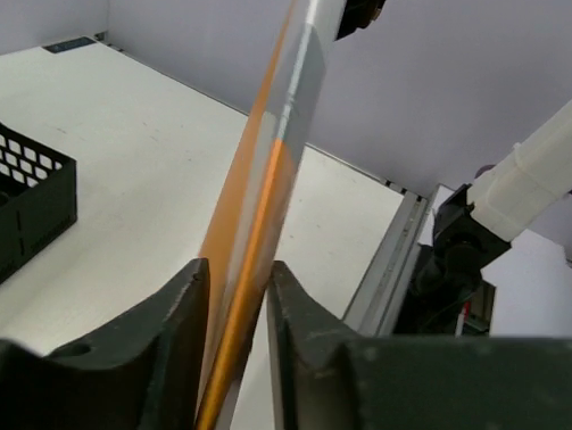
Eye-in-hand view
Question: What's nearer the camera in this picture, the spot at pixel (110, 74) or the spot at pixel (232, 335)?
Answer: It looks like the spot at pixel (232, 335) is nearer.

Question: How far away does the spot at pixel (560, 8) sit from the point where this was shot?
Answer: Maybe 62.0 centimeters.

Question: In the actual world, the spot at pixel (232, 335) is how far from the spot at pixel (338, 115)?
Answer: Approximately 72.9 centimeters.

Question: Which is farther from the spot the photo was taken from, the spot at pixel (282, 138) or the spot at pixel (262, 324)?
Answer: The spot at pixel (262, 324) is further.

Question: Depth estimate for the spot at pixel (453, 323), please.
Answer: Roughly 55.2 centimeters from the viewpoint.

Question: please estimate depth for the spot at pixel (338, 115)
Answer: It's roughly 81.0 centimeters from the lens.

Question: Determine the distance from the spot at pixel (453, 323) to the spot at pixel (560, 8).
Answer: Straight line: 44.3 centimeters.

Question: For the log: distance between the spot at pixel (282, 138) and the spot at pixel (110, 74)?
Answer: I get 75.3 centimeters.

